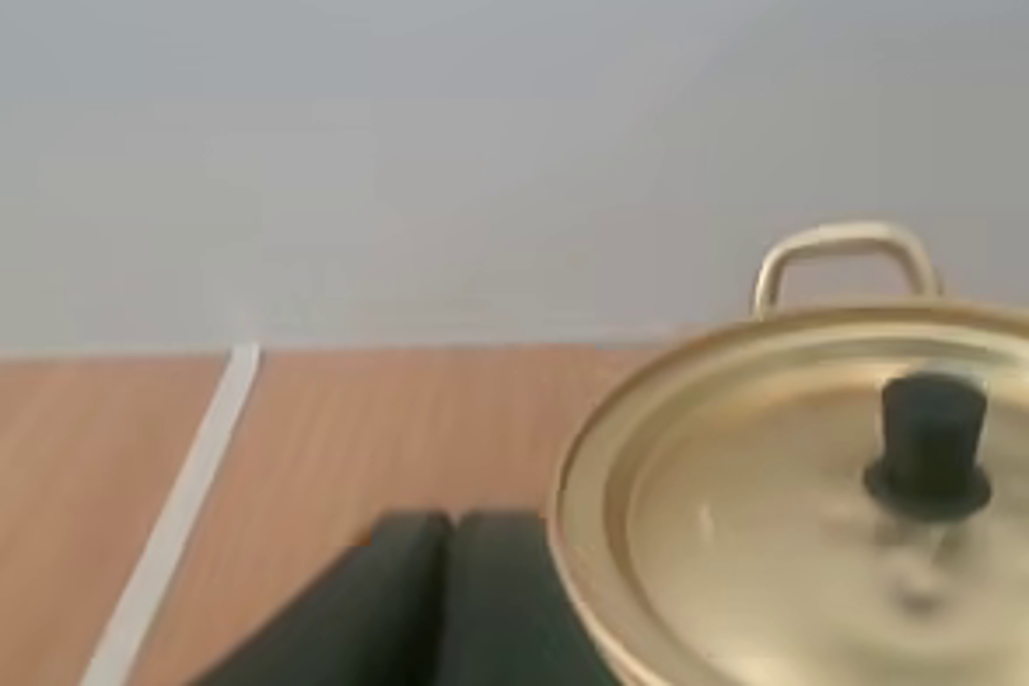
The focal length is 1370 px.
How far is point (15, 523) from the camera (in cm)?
42.9
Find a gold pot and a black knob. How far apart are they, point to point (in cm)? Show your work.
Gold pot: at (964, 579), depth ≈ 28.1 cm
Black knob: at (925, 474), depth ≈ 29.5 cm
Offset across the image ≈ 2.0 cm
Depth offset = 29.5 - 28.1 = 1.4 cm
Distance = √(offset across the image² + depth offset²) = √(2.0² + 1.4²) = 2.4 cm
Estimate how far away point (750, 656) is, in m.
0.270
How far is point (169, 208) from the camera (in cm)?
49.6
